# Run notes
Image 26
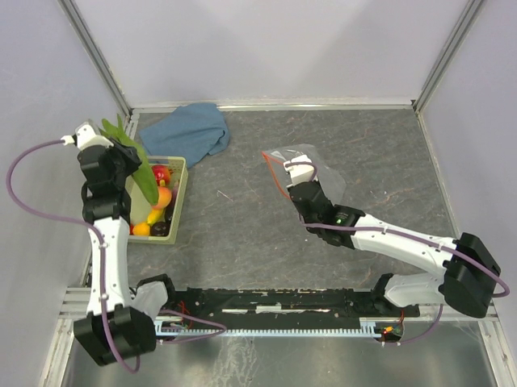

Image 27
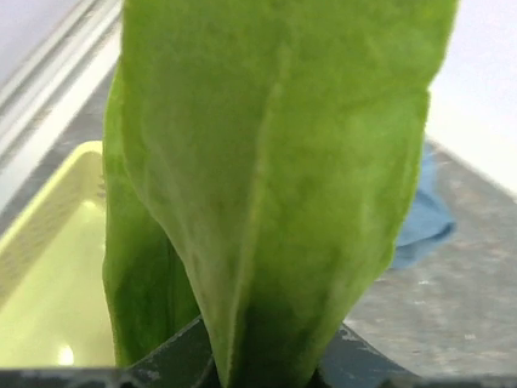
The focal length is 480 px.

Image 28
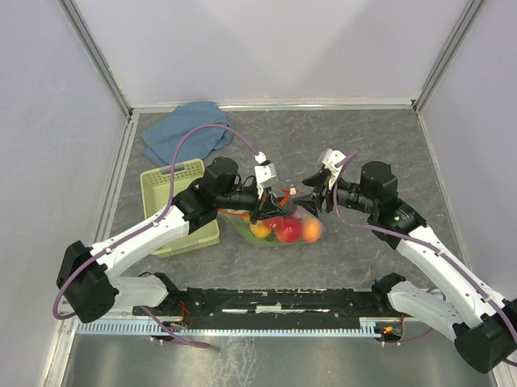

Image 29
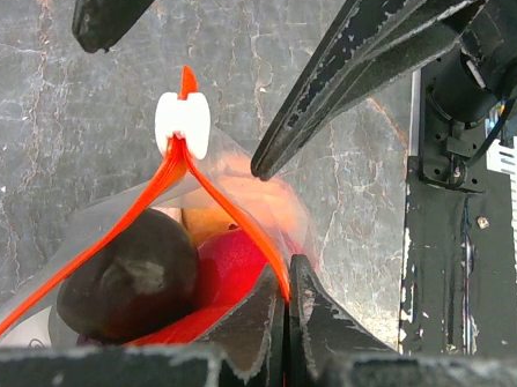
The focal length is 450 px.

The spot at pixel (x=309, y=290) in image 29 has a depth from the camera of 10.6 cm.
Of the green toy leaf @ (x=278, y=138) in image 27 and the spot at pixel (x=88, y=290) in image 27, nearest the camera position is the green toy leaf @ (x=278, y=138) in image 27.
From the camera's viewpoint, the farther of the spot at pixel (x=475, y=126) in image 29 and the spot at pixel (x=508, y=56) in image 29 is the spot at pixel (x=475, y=126) in image 29.
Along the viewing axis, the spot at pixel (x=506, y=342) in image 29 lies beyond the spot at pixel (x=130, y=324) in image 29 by 18.8 cm.
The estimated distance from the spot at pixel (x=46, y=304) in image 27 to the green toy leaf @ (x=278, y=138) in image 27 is 36.1 cm.
